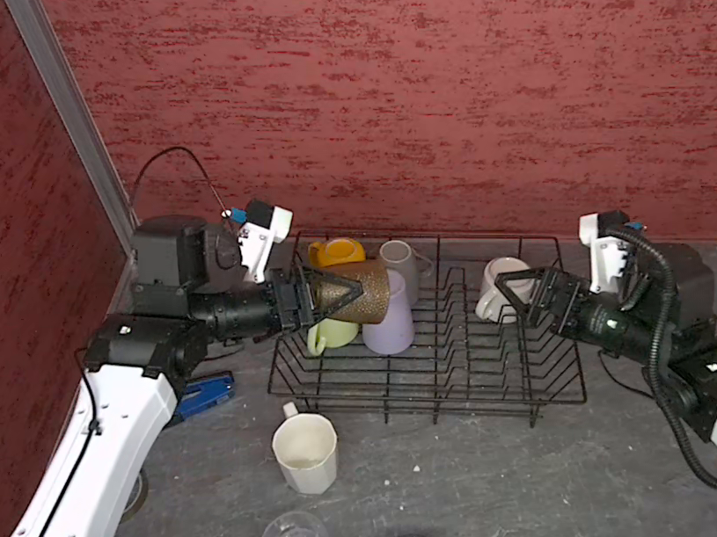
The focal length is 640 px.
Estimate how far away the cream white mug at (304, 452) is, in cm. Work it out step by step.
Actual span ≈ 10.7 cm
Edge pixels: (304, 412), (304, 493)
Apparent span = 493 - 412 = 81 px
Depth = focal length × actual span / apparent span = 640 × 10.7 / 81 = 84.5 cm
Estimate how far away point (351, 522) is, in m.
0.890
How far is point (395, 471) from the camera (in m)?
0.940
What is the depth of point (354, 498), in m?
0.911
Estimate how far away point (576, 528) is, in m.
0.888
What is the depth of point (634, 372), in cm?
105.9
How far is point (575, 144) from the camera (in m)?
1.096
